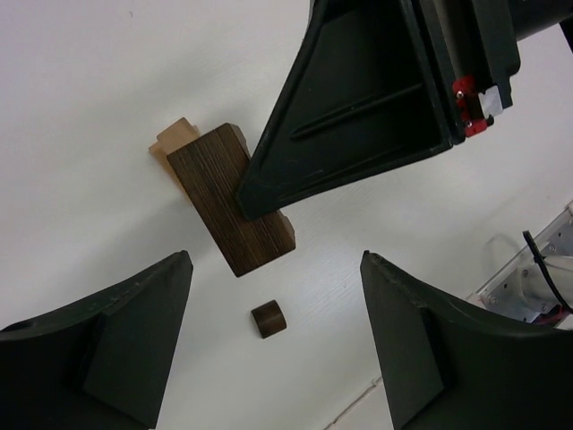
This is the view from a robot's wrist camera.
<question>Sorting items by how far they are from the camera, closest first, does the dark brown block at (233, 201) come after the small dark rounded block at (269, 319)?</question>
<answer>no</answer>
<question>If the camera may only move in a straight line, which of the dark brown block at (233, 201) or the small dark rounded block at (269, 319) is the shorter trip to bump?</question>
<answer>the dark brown block</answer>
